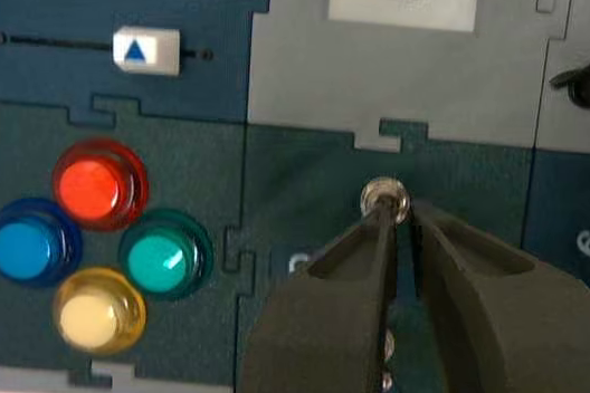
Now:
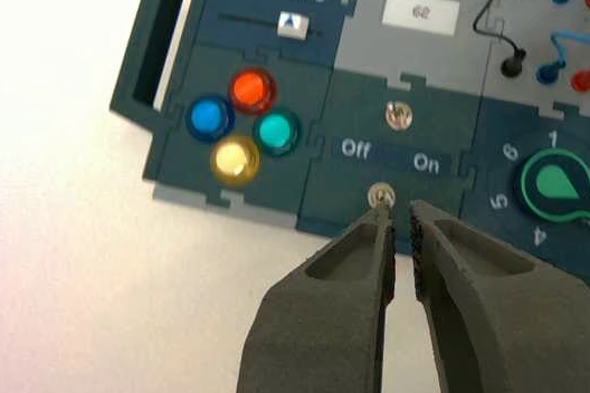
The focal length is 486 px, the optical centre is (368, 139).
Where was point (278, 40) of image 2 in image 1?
[128, 80]
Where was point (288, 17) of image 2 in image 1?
[132, 41]
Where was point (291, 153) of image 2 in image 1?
[199, 288]
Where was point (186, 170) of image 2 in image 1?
[16, 338]
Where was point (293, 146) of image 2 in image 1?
[200, 277]
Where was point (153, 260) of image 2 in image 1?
hidden
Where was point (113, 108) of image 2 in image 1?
out of view
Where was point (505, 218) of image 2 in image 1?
hidden
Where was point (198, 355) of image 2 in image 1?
out of view
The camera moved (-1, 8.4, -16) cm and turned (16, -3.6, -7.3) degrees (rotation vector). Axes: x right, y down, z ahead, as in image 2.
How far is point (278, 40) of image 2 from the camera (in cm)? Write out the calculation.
In image 1: (128, 80)
Lens distortion: small
With the camera's turn undone = (128, 80) rotated by (-16, 3.6, 7.3) degrees = (166, 189)
Parallax in y = 189 - 40 = 149 px
Pixels from centre = 189 - 139 = 50 px
Depth = (focal length * move down - pixels from centre * move ahead) / parallax = (486 * 8.4 - 50 * (-16)) / 149 = (4082.4 - (-800)) / 149 = 4882.4 / 149 = 32.8 cm
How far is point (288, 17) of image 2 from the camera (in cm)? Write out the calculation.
In image 1: (132, 41)
Lens distortion: small
With the camera's turn undone = (132, 41) rotated by (-16, 3.6, 7.3) degrees = (179, 153)
Parallax in y = 153 - 17 = 136 px
Pixels from centre = 153 - 139 = 14 px
Depth = (focal length * move down - pixels from centre * move ahead) / parallax = (486 * 8.4 - 14 * (-16)) / 136 = (4082.4 - (-224)) / 136 = 4306.4 / 136 = 31.7 cm
